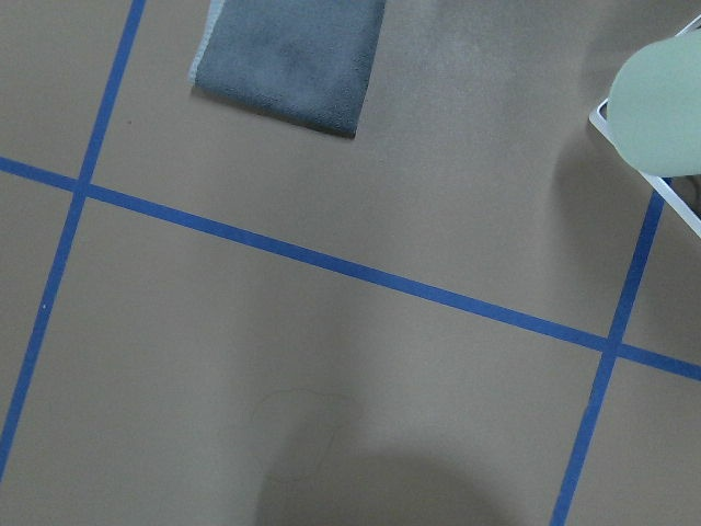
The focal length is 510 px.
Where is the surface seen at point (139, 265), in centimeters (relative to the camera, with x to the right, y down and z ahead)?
(-15.6, 0.3, 37.3)

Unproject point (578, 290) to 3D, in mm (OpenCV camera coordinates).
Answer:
(158, 21, 352)

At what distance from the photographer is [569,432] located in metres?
0.35

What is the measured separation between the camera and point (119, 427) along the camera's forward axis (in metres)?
0.37

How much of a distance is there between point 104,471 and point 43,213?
0.20 meters

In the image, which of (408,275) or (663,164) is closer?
(663,164)

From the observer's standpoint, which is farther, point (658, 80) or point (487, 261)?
point (487, 261)

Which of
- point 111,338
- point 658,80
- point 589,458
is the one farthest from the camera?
point 111,338

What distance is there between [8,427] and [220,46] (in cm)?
32.2

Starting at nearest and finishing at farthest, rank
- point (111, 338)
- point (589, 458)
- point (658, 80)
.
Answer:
point (658, 80)
point (589, 458)
point (111, 338)

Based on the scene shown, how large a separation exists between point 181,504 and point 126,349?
0.396 feet

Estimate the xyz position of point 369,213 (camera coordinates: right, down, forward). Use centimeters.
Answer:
(1.3, -3.4, 36.2)

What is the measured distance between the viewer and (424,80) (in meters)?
0.36

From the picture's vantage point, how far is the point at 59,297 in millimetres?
377

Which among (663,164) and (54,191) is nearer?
(663,164)

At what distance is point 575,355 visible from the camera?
35.2 centimetres

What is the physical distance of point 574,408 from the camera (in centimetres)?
35.2

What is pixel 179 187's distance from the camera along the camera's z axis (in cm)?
37.1

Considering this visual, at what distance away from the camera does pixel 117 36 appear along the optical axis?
375 mm

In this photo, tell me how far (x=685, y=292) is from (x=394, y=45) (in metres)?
0.27

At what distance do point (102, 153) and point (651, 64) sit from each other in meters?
0.36

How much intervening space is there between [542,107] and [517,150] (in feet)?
0.11

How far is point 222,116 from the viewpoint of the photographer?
0.37 m
